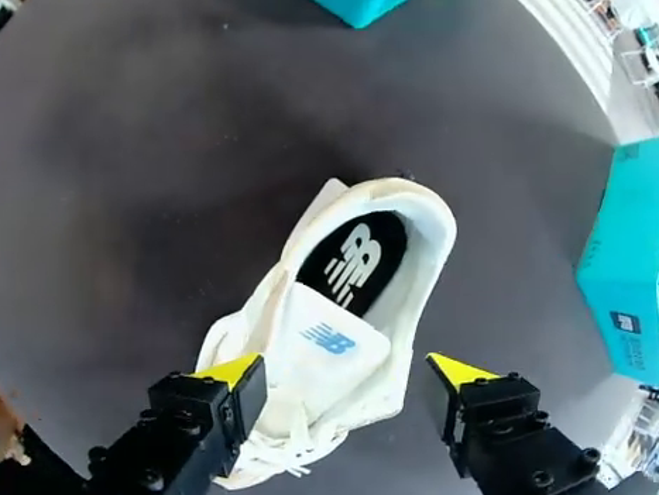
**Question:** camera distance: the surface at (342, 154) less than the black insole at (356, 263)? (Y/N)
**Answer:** N

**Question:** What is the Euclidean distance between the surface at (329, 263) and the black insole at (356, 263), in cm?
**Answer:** ~1.9 centimeters

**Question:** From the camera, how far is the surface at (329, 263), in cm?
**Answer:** ~20.7 centimeters

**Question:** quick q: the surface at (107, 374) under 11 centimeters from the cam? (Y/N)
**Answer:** N

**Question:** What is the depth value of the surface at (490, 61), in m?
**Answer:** ~0.274 meters

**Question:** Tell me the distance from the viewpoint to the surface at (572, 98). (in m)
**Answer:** ~0.305 meters

